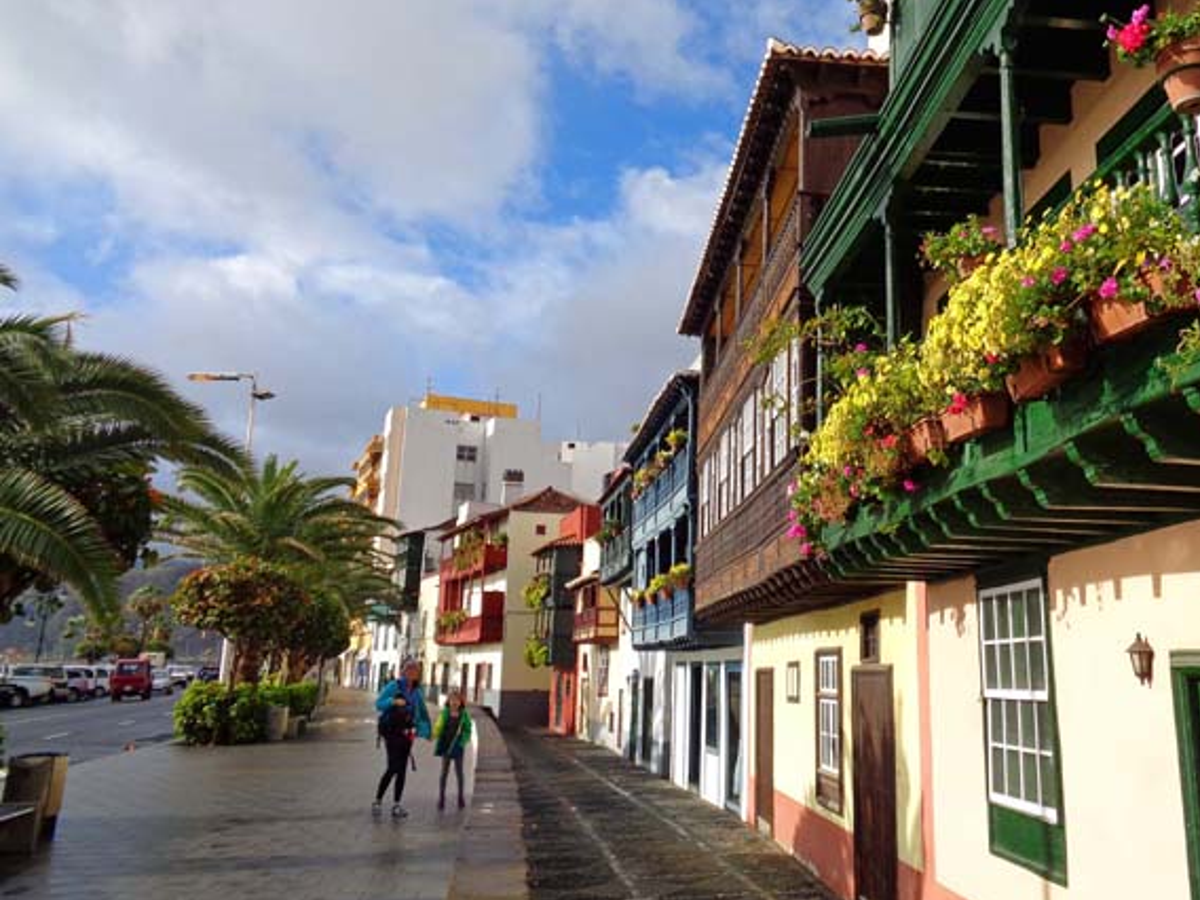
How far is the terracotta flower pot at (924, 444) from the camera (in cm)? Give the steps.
Edges: (931, 416), (931, 465)
Actual size ~ 31.9 cm
Apparent size = 465 - 416 = 49 px
Focal length ~ 1090 px
Distance from the camera = focal length * actual size / apparent size = 1090 * 31.9 / 49 = 709.6 cm
